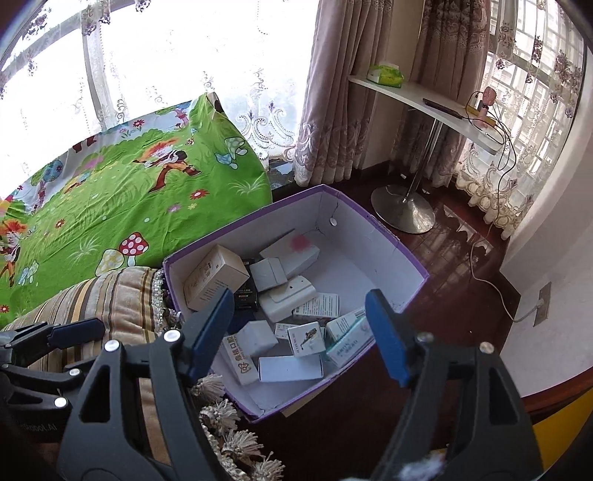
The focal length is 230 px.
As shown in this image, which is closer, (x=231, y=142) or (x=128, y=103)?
(x=231, y=142)

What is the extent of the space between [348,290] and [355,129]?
37.57 inches

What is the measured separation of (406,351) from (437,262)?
123.3 centimetres

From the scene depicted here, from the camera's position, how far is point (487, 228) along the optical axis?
114.2 centimetres

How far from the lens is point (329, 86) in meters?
0.81

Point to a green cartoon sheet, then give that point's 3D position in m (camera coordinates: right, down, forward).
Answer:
(129, 192), at (-0.364, -0.080, 0.383)

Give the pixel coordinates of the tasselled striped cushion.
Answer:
(118, 296)

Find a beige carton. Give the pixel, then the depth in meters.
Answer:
(217,275), 0.293 meters

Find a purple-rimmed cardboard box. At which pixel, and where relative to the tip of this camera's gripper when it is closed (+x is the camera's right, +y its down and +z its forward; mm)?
[385,240], offset (133, -20, 211)

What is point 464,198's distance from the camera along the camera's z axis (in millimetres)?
1267

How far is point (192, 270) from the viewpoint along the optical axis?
315 mm

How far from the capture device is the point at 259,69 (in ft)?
2.49

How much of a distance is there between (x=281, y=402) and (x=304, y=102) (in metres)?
1.10

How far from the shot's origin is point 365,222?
365 mm

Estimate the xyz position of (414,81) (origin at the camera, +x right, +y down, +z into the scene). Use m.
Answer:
(0.716, -0.931, 1.071)

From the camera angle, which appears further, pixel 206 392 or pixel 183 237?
pixel 183 237

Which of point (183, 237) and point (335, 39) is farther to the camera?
point (335, 39)

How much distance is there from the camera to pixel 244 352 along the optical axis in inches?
11.28

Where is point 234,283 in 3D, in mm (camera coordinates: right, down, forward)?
(-95, 78, 314)

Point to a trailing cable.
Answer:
(493, 285)

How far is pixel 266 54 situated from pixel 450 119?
74.9 cm

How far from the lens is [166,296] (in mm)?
243
